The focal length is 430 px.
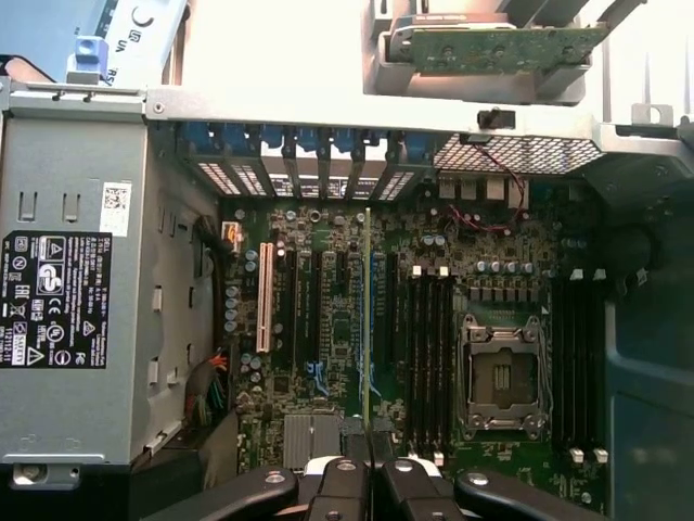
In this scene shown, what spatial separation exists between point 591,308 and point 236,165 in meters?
0.311

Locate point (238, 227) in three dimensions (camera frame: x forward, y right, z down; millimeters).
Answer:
(336, -85, -30)

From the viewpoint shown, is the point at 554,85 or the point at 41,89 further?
the point at 554,85

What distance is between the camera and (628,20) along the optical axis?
0.409m

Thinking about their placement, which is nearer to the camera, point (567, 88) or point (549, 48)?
point (549, 48)

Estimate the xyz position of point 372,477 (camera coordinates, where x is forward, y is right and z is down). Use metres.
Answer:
(0.102, 0.006, 0.051)

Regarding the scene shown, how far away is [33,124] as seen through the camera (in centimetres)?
20.3

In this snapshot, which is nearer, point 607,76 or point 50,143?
point 50,143

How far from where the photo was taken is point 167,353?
0.808 feet

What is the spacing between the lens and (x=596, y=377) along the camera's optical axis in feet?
1.181

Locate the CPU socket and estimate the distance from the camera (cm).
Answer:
(501, 375), 35.5 cm

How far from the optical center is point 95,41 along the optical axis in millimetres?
212

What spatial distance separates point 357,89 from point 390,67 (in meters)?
0.046

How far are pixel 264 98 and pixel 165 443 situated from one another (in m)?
0.191

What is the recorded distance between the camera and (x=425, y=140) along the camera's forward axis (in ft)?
0.796

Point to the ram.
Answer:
(369, 327)

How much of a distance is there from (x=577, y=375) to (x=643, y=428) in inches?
2.27

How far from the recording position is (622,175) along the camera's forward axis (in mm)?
288

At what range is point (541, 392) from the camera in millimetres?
356
